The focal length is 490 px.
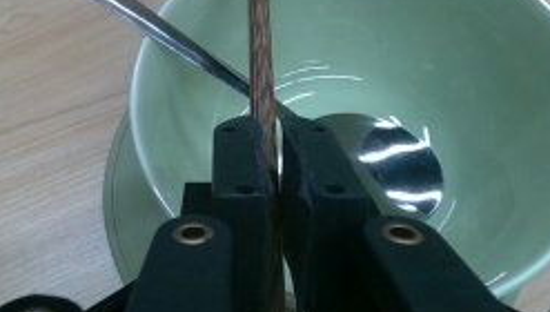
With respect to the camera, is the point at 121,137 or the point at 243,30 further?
the point at 121,137

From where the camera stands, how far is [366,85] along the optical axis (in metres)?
0.190

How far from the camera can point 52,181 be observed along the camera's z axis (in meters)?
0.190

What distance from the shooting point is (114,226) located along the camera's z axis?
181 millimetres

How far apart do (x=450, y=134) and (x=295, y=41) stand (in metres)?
0.065

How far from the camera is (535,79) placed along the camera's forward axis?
0.145 m

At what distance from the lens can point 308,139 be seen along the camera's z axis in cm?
9.8

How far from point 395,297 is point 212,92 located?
0.393 feet

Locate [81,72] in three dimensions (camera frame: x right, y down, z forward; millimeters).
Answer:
(-90, -39, 214)

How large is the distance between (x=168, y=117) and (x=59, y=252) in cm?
7.7

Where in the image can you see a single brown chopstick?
(259, 5)

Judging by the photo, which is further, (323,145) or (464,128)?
(464,128)

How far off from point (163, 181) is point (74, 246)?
0.259 ft

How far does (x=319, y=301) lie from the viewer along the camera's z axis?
0.083 meters

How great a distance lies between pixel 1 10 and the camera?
230 mm

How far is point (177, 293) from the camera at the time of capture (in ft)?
0.196

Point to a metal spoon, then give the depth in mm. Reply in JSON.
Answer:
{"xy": [399, 163], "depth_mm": 166}

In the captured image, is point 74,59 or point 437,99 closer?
point 437,99

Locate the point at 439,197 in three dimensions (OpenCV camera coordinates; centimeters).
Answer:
(5.5, 1.4, 17.2)
